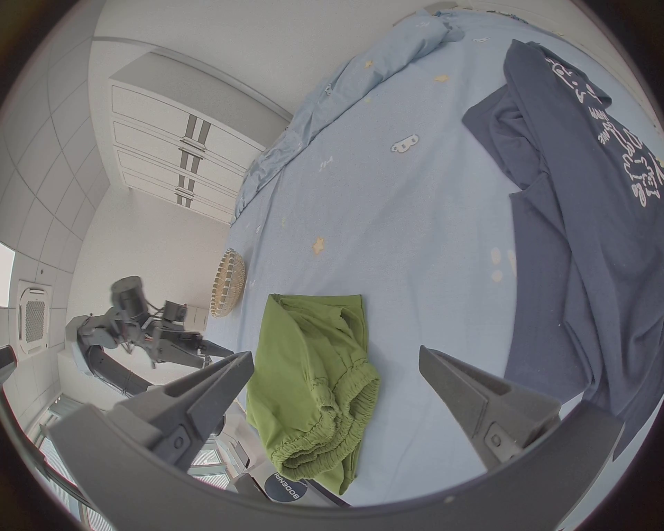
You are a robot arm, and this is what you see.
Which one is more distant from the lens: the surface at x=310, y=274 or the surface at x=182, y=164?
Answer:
The surface at x=182, y=164 is the more distant one.
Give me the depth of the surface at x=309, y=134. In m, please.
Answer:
Around 0.557 metres.
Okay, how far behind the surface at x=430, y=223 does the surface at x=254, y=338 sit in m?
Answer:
Around 0.250 metres, I think.
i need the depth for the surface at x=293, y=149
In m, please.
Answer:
Around 0.633 metres.
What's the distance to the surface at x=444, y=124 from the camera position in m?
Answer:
About 0.203 metres from the camera.
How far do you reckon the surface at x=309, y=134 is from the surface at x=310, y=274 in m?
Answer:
About 0.537 metres, straight-line.
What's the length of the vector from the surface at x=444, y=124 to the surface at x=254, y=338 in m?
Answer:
My estimate is 0.615 metres.
